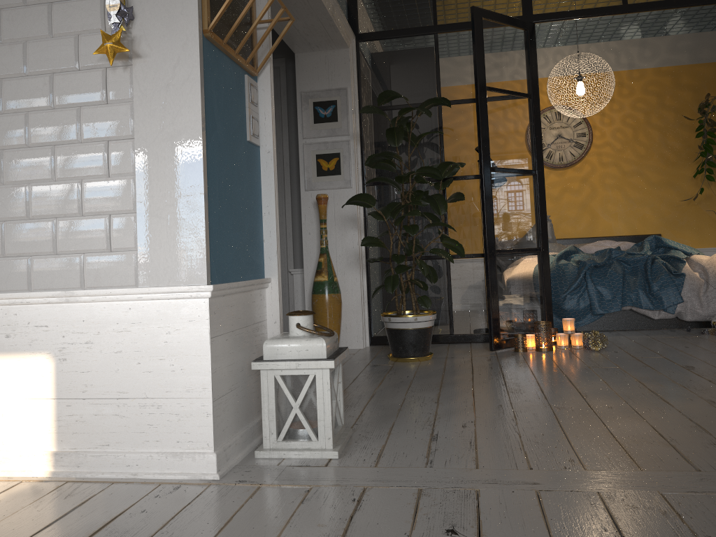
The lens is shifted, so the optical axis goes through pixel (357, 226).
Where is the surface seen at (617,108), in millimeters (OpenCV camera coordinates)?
(2918, -1320, 6950)

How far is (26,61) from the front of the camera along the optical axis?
207cm

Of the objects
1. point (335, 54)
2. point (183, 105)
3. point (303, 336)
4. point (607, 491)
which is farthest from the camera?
point (335, 54)

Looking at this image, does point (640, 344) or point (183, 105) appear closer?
point (183, 105)

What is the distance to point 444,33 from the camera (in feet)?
15.3

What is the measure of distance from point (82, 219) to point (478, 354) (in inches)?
108

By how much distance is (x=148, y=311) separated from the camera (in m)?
1.98

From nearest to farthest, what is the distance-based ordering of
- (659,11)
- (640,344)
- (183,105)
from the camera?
(183,105)
(640,344)
(659,11)

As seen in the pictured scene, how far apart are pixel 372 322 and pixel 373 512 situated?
306 cm

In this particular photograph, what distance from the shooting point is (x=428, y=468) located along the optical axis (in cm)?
190

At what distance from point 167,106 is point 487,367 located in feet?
7.84

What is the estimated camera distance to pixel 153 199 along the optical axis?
77.3 inches

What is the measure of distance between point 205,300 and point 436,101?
2.56 m

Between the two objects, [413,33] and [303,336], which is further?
[413,33]

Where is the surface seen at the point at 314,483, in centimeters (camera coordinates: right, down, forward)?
(-13, 76, 182)

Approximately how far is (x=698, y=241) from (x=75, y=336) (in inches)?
261

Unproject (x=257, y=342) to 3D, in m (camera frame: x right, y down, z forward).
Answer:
(-0.38, 0.44, 2.36)

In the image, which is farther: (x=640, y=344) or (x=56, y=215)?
(x=640, y=344)

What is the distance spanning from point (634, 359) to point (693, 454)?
1.77 meters

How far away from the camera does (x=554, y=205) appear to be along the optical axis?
7.02 meters

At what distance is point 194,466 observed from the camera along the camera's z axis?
191 centimetres

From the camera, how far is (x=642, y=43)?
22.7 ft

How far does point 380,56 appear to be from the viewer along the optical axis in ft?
15.5
